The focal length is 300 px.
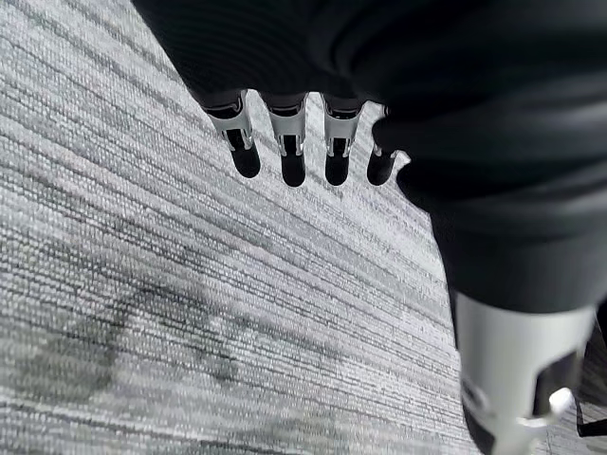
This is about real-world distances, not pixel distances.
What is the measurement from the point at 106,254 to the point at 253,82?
189mm

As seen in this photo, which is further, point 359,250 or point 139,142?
point 359,250

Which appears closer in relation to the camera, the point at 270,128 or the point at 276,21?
the point at 276,21

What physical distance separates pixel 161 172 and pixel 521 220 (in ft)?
0.885

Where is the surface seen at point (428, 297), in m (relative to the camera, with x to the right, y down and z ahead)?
(0.188, 0.084, 0.473)

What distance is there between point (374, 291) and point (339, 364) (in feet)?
0.375

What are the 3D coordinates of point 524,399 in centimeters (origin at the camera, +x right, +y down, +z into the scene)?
(5.2, 3.7, 7.2)

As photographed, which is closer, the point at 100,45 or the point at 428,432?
the point at 100,45

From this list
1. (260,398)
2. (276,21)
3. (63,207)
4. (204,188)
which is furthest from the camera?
(204,188)

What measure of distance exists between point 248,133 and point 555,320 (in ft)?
0.431

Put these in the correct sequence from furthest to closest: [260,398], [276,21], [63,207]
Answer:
[260,398] → [63,207] → [276,21]

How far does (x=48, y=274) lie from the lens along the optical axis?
0.189 meters

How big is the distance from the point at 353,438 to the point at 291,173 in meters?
0.270

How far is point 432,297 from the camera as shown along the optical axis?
48.4 centimetres

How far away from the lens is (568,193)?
0.049 meters

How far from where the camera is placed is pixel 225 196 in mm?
291

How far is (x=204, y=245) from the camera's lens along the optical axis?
0.855 ft

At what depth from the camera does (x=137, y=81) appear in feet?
0.887

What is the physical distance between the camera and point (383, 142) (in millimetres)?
69

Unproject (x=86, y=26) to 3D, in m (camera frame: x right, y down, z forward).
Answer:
(-0.194, -0.190, 0.256)

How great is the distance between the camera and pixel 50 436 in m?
0.167

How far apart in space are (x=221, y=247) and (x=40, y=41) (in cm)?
21.2

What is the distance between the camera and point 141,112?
26.4 centimetres
